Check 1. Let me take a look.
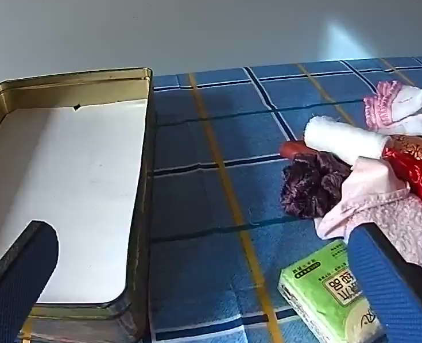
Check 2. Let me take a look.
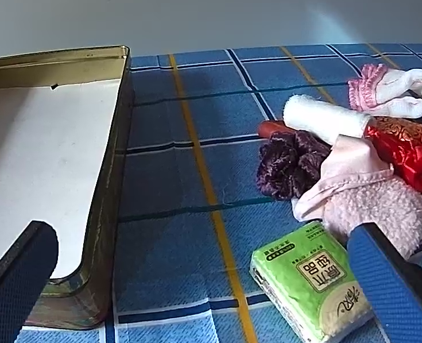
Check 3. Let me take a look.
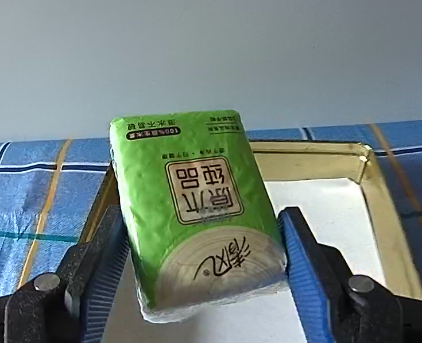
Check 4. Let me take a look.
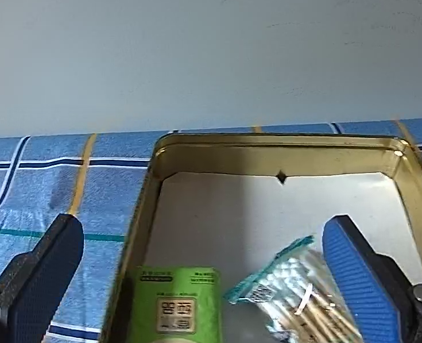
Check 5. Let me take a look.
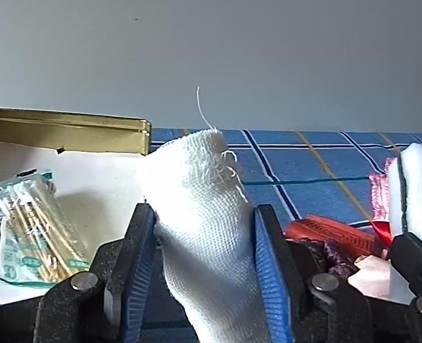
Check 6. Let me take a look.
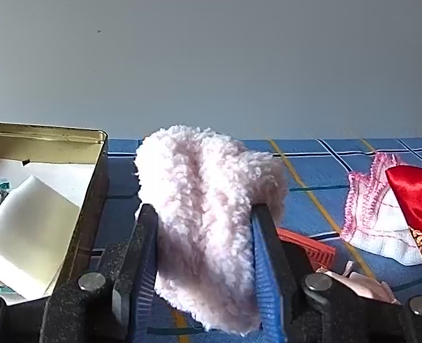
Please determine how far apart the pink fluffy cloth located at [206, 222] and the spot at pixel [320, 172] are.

approx 33.2 cm

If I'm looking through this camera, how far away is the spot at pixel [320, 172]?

About 41.5 cm from the camera.

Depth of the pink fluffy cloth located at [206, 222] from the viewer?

Around 11.2 cm.

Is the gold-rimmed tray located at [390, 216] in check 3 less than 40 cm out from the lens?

Yes.

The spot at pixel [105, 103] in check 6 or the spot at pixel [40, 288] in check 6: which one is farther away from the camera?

The spot at pixel [105, 103] in check 6 is farther.

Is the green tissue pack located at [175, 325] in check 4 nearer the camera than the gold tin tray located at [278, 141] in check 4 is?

Yes.

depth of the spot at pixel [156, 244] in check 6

The depth is 11.0 cm.

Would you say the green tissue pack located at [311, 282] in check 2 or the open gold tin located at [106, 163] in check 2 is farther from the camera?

The open gold tin is further.

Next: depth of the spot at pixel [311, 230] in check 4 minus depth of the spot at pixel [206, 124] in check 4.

My estimate is -9.3 cm.

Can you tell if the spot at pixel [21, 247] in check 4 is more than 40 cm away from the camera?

No.

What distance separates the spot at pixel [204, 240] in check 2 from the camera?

Looks like 23.0 cm.

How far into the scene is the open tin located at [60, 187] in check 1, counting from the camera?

It's roughly 29.0 cm from the lens.

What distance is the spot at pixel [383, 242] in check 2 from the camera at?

That's 9.5 cm.

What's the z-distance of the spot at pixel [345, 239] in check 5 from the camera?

27.7 cm, roughly.

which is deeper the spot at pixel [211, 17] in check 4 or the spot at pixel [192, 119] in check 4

The spot at pixel [192, 119] in check 4 is the more distant one.

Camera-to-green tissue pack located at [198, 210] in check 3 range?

It's roughly 9.7 cm from the lens.

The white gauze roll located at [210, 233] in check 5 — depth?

11.0 cm or so.

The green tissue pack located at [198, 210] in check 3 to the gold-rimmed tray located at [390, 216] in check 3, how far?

They're about 16.1 cm apart.

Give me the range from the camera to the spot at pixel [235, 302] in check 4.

18.9 cm, roughly.

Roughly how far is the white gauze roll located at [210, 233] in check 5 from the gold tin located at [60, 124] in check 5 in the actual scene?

Estimated: 28.4 cm.

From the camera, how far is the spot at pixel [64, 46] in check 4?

It's about 27.5 cm away.

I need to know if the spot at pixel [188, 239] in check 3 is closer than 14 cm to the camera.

Yes.

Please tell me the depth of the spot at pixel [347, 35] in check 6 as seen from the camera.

Around 43.0 cm.

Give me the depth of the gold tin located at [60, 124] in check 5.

The gold tin located at [60, 124] in check 5 sits about 33.8 cm away.

